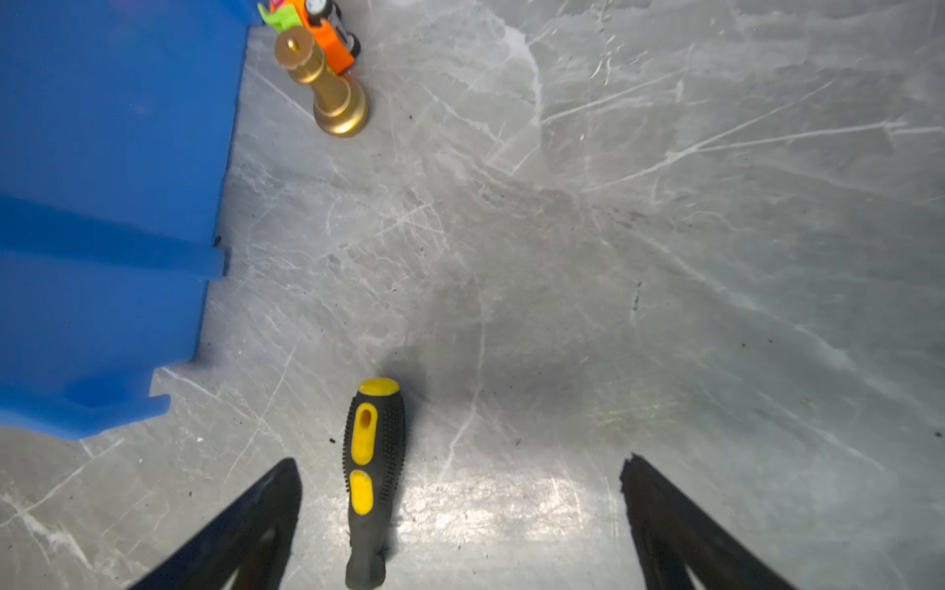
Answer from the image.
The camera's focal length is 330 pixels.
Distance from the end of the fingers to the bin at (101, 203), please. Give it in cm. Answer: 15.8 centimetres
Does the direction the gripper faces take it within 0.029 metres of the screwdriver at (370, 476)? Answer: No
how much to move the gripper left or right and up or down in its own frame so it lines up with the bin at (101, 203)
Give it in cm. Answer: 13.3 centimetres left / 5.8 centimetres up
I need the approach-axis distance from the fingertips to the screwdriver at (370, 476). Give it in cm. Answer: 2.9 centimetres
